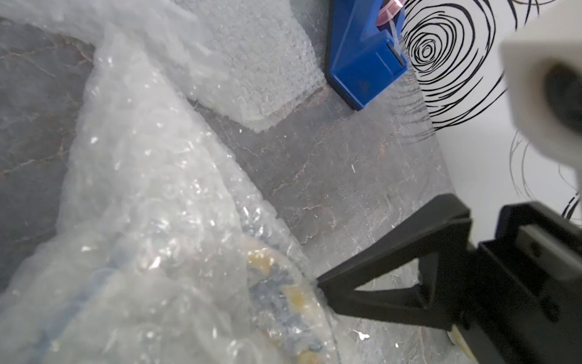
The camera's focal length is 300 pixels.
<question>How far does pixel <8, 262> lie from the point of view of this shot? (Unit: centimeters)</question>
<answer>Estimated at 9.9 centimeters.</answer>
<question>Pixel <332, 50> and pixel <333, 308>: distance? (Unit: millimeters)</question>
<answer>It's about 244 millimeters.</answer>
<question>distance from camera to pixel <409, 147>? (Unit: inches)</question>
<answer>About 16.6 inches.</answer>
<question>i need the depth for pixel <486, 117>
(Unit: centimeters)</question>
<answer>It's roughly 55.6 centimeters from the lens.</answer>
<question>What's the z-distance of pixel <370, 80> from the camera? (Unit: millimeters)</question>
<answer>Pixel <370, 80> sits about 305 millimeters away.</answer>
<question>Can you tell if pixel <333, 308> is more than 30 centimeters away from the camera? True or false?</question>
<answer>False</answer>
